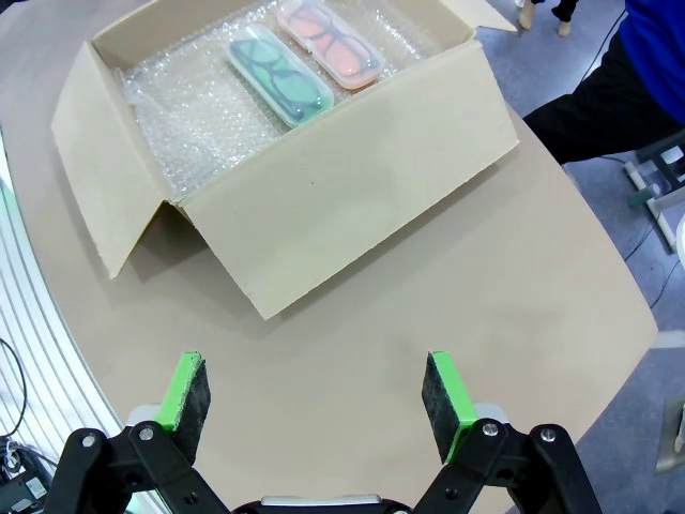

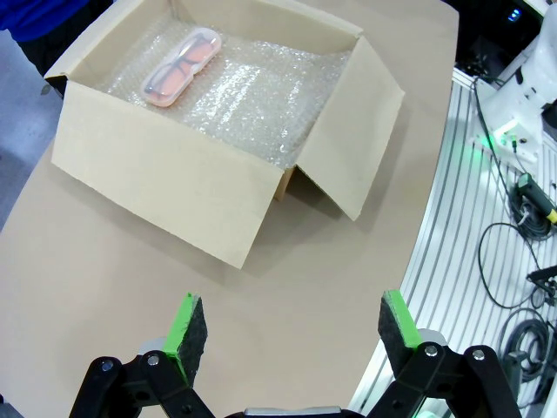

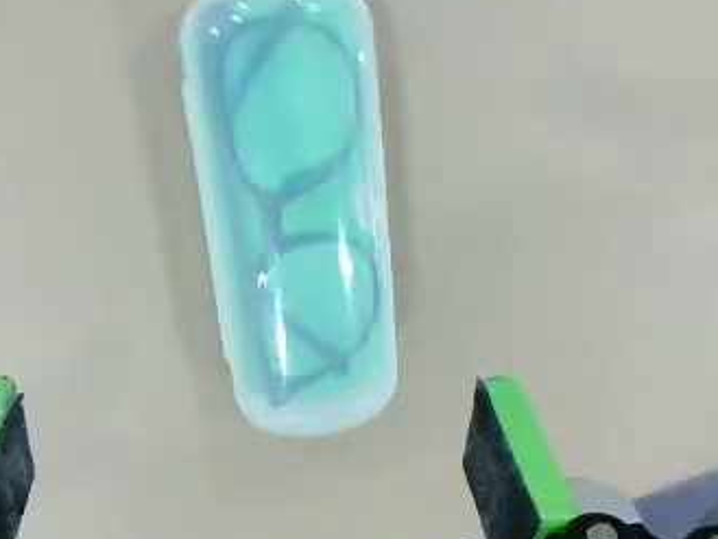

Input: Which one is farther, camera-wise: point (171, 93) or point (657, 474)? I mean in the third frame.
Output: Point (657, 474)
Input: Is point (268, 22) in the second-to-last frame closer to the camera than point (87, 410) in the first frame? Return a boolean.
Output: False
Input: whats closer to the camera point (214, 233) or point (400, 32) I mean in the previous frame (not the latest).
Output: Point (214, 233)
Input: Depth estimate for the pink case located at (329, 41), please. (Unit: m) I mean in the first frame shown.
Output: 0.41 m
